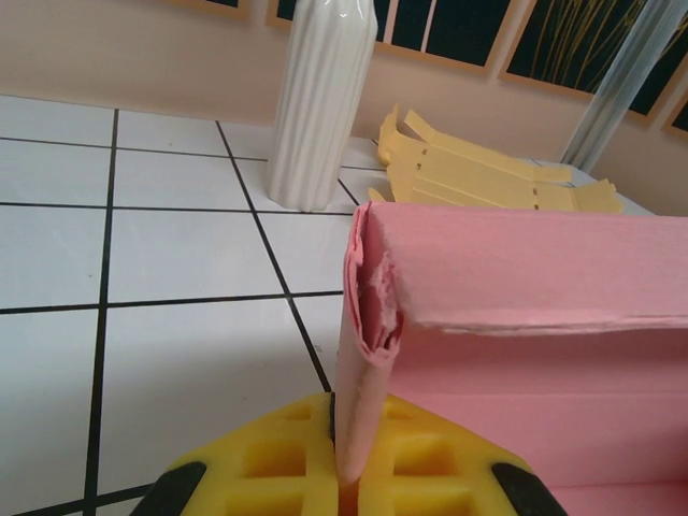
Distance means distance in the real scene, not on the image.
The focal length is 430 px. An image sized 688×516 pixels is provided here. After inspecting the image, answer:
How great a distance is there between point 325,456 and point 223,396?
139mm

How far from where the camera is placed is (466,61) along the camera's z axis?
58.7cm

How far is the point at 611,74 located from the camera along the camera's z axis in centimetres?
69.4

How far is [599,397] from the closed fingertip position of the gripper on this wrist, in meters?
0.088

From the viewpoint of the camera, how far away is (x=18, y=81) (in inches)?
16.32

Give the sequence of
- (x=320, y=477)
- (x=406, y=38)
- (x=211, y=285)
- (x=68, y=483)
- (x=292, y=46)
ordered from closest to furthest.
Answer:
(x=320, y=477) → (x=68, y=483) → (x=211, y=285) → (x=292, y=46) → (x=406, y=38)

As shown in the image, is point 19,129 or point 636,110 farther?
point 636,110

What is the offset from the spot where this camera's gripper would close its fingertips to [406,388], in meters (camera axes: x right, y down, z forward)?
(0.016, 0.000, 0.020)

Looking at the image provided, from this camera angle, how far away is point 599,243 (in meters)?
0.075

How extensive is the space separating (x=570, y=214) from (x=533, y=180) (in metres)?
0.510

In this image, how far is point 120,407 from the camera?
0.174m

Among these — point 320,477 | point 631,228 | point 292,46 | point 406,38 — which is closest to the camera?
point 320,477

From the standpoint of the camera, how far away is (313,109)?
0.301 m

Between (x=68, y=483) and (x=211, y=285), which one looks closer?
(x=68, y=483)

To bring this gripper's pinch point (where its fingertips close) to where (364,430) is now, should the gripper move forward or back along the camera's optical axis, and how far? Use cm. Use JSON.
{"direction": "back", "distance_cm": 3.5}

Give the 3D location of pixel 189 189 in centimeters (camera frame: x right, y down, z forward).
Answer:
(-12.0, -5.5, 33.3)

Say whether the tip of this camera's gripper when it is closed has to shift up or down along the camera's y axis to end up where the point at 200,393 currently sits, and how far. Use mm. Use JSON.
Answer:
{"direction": "down", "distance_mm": 25}

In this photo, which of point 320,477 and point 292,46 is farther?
point 292,46

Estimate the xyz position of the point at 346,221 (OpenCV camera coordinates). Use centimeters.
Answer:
(0.4, -3.2, 35.4)

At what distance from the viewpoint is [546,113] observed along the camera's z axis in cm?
69.6

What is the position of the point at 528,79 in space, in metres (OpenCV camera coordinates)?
(0.284, -0.276, 0.643)

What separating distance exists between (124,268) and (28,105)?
0.260 m

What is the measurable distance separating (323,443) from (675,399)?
0.439 feet

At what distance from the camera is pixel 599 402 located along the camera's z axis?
0.438 ft

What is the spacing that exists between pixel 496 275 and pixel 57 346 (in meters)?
0.201

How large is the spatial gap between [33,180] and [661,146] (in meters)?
0.808

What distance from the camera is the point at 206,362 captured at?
203 millimetres
